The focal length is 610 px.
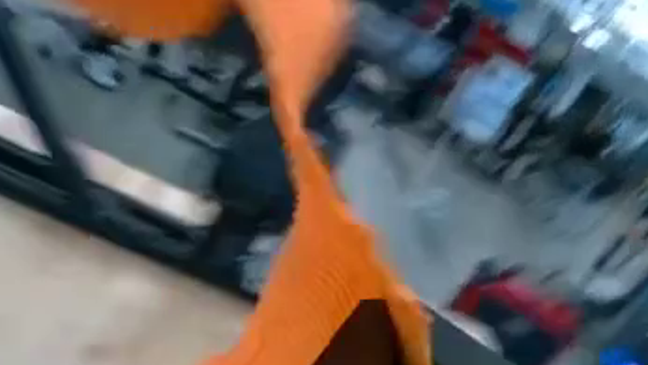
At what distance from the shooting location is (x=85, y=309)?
0.487 meters

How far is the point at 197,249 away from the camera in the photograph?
0.615 m

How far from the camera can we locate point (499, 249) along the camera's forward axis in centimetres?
417.0

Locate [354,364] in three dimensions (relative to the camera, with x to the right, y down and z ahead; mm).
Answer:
(4, 23, 76)

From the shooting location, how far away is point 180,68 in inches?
139.90

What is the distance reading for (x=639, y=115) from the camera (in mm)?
4049

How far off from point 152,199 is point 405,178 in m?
3.902

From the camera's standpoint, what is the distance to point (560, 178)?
426.4cm

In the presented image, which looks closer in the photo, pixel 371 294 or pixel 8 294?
pixel 371 294

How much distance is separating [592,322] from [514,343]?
154.0 centimetres

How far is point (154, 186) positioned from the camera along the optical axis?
0.732m

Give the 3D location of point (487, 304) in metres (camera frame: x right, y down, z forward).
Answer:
(0.688, 0.512, 2.511)

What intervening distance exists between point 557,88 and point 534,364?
2.294 m

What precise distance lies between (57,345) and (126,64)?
3.211 meters

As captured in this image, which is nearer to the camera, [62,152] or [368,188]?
[62,152]

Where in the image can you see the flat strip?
(308,304)

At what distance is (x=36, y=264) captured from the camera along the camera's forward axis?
50.5cm

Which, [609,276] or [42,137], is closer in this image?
[42,137]
